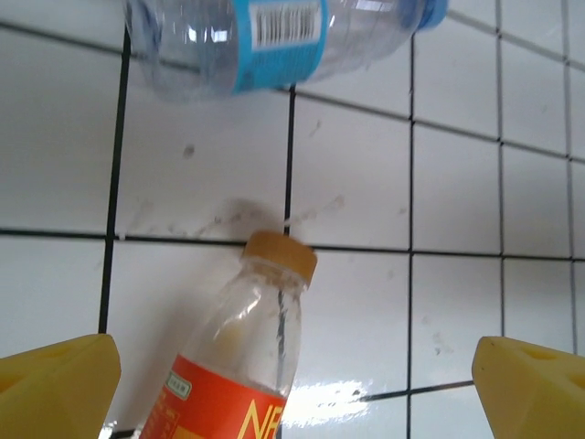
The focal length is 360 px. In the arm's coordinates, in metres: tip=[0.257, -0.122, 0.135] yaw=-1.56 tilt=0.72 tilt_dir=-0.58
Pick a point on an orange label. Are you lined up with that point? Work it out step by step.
Orange label: at (199, 404)
Going straight down, the gripper lands at: (210, 310)
Error right in the image ≈ -0.010 m
Error up in the image ≈ -0.035 m
Image right, in the arm's axes = (cos(yaw), sin(yaw)) = (cos(-1.56), sin(-1.56)) = (0.011, -1.000)
Image up, in the arm's axes = (-sin(yaw), cos(yaw)) = (1.000, 0.011)
Move = error right · image right + error up · image up = -0.010 · (0.011, -1.000) + (-0.035) · (1.000, 0.011) = (-0.035, 0.010) m
New position = tip + move = (0.257, -0.122) + (-0.035, 0.010) = (0.222, -0.112) m
Distance to move = √((-0.035)² + 0.010²) = 0.036 m
Lined up (within 0.02 m)? 0.036 ≥ 0.02, so no
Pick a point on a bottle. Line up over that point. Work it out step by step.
Bottle: at (226, 389)
Going straight down, the gripper lands at: (210, 310)
Error right in the image ≈ 0.000 m
Error up in the image ≈ -0.029 m
Image right, in the arm's axes = (cos(yaw), sin(yaw)) = (cos(-1.56), sin(-1.56)) = (0.011, -1.000)
Image up, in the arm's axes = (-sin(yaw), cos(yaw)) = (1.000, 0.011)
Move = error right · image right + error up · image up = 0.000 · (0.011, -1.000) + (-0.029) · (1.000, 0.011) = (-0.029, 0.000) m
New position = tip + move = (0.257, -0.122) + (-0.029, 0.000) = (0.228, -0.122) m
Distance to move = √((-0.029)² + 0.000²) = 0.029 m
Lined up before the move (within 0.02 m)? 0.029 ≥ 0.02, so no
